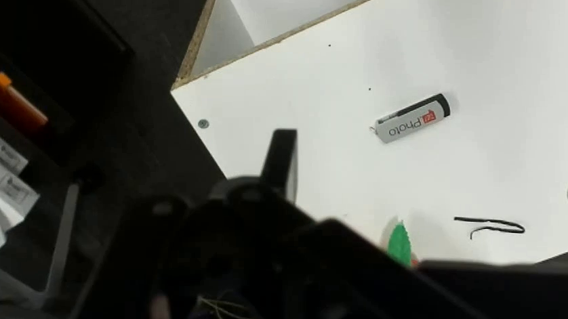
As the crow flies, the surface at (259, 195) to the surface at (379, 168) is 25.1 cm.
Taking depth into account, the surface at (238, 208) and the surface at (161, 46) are 107.8 cm apart.
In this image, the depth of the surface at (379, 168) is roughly 35.4 cm.
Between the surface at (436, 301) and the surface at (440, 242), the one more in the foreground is the surface at (436, 301).
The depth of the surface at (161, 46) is 112.1 cm.
